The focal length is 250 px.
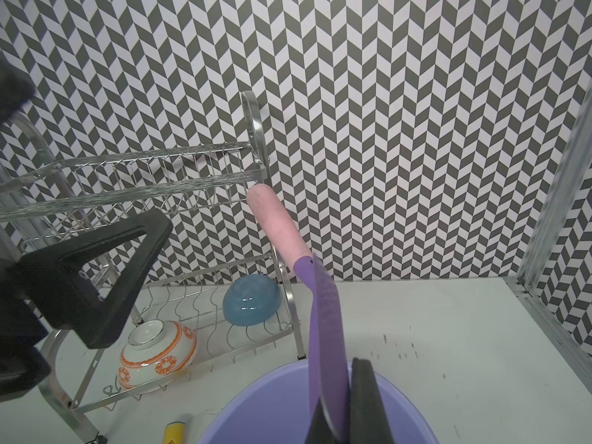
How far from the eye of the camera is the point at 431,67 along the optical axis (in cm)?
40.5

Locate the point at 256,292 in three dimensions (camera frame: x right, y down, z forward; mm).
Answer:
(-72, 131, 494)

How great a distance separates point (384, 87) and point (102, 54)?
49.3cm

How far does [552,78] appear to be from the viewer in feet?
1.223

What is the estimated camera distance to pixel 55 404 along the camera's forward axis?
345 millimetres

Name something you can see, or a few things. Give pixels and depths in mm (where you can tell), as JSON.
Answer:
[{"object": "purple scoop", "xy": [326, 307]}, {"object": "blue bowl", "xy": [251, 300], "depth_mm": 483}, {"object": "orange-and-white bowl", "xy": [158, 353], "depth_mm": 404}]

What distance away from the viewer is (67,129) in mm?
564

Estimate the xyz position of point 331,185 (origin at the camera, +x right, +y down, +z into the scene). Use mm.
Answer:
(82, -73, 534)

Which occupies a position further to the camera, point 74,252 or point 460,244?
point 460,244

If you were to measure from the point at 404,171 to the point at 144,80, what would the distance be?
1.678 ft

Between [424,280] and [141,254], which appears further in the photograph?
[424,280]

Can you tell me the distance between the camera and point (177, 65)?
47.4cm

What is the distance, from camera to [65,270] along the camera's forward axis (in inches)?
6.24

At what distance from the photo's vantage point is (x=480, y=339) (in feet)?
1.391

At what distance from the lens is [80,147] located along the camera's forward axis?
578 mm

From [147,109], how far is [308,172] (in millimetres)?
322

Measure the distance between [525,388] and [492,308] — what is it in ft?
0.547

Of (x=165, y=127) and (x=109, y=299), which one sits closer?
(x=109, y=299)
